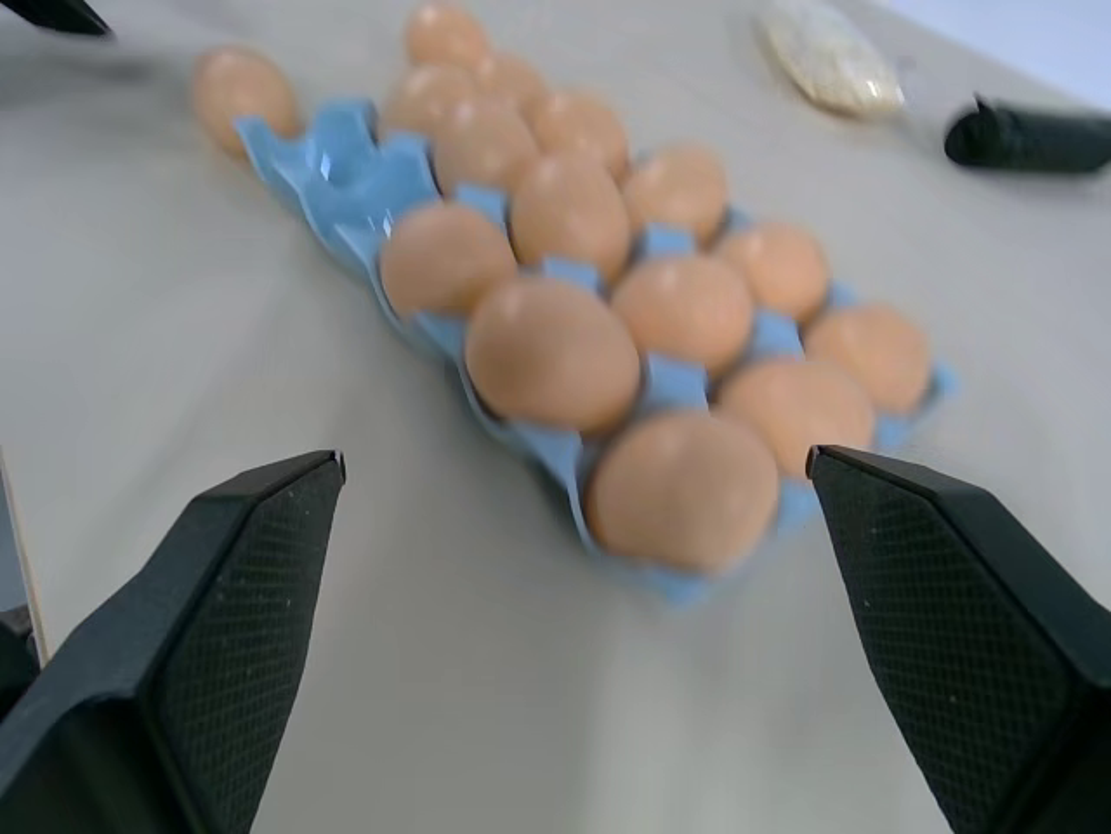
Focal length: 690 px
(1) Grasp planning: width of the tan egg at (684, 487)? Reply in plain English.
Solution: Edge to edge, the tan egg at (684, 487) spans 4 centimetres.
